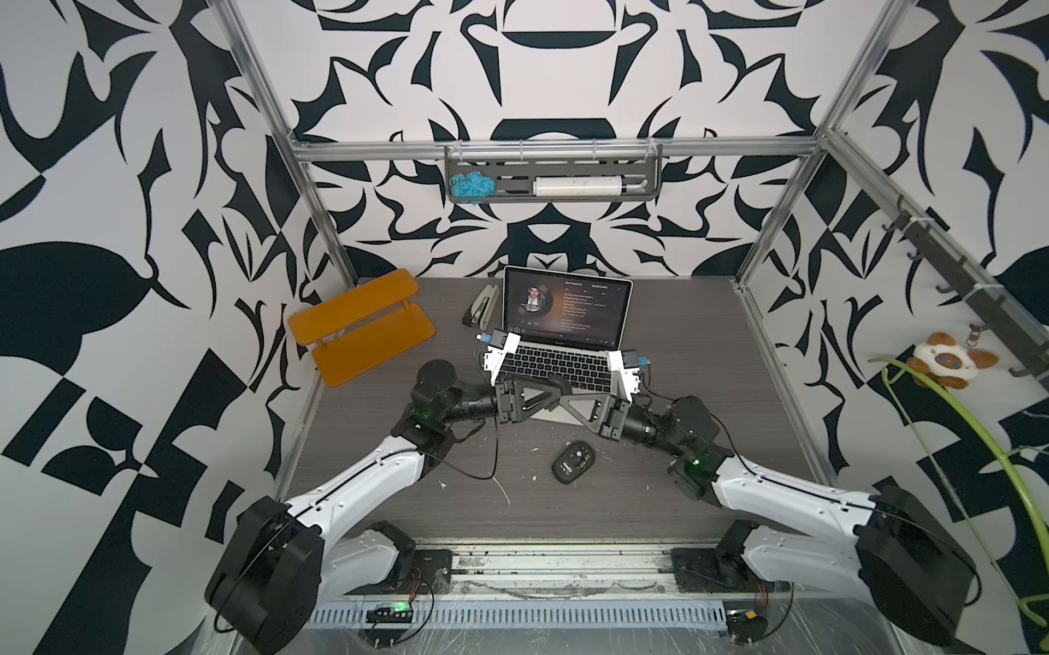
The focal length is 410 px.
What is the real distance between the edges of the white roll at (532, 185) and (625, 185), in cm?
20.4
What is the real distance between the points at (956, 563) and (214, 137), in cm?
119.5
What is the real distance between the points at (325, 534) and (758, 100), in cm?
108.2
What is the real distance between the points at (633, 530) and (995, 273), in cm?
70.0
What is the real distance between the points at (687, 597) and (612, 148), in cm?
90.2
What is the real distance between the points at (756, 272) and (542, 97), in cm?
79.7
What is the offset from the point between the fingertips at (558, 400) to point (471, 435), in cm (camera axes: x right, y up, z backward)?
-14.2, -5.9, -0.7
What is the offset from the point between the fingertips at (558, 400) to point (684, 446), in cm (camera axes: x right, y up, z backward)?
17.9, -5.2, 7.3
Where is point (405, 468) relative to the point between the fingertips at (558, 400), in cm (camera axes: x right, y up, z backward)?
-21.5, -6.7, 11.8
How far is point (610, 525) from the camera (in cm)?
80.8
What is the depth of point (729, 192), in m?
1.057
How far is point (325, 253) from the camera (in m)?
1.134
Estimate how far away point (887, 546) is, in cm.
41.8
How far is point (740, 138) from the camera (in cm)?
94.3
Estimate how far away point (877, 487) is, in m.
0.805
